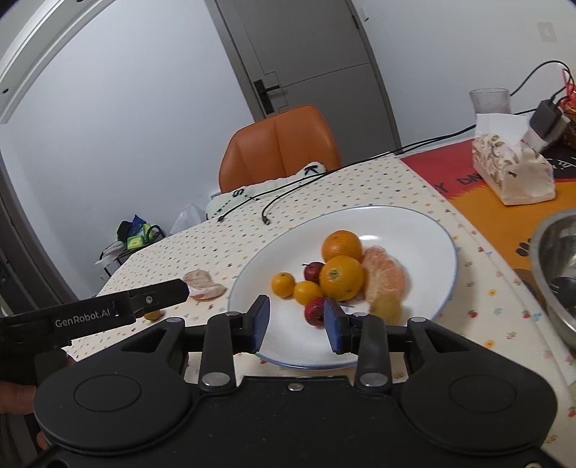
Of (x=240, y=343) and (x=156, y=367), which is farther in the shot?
(x=240, y=343)

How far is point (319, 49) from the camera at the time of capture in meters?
1.393

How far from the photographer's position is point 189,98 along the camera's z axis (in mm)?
1511

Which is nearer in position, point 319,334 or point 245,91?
point 319,334

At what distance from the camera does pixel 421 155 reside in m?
0.492

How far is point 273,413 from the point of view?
47 mm

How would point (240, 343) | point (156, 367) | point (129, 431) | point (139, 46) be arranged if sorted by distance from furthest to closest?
point (139, 46)
point (240, 343)
point (156, 367)
point (129, 431)

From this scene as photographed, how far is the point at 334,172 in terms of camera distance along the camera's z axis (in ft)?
1.877

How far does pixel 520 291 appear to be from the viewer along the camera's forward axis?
15.6 centimetres

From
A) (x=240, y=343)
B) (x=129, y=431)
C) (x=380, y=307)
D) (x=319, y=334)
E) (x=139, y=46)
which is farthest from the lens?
(x=139, y=46)

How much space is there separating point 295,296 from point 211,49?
1.773 m

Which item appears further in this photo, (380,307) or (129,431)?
(380,307)

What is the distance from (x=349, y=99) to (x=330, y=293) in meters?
1.663

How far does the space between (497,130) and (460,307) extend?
10.58 inches

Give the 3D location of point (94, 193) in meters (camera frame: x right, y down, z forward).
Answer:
(-1.671, -0.369, 1.749)

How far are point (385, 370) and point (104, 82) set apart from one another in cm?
226.0

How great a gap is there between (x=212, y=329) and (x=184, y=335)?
0.48 inches

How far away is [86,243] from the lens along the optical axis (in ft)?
6.419

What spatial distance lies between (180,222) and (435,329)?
69.81 inches

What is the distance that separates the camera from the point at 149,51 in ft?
4.276

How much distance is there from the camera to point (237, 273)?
35.7cm

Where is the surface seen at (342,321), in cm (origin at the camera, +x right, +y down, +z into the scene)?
(1.8, 3.2, 9.9)

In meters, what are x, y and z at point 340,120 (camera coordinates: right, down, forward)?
(0.290, -0.763, 1.624)
